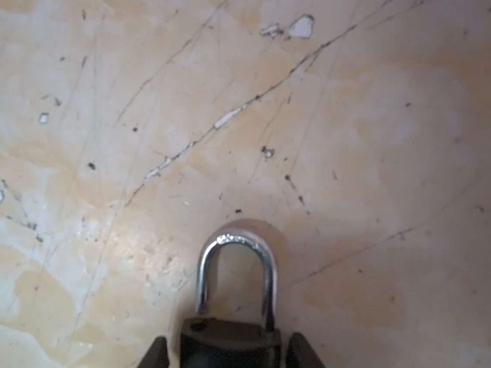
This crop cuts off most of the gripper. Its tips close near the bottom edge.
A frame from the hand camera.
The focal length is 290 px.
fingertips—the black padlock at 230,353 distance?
about 0.009 m
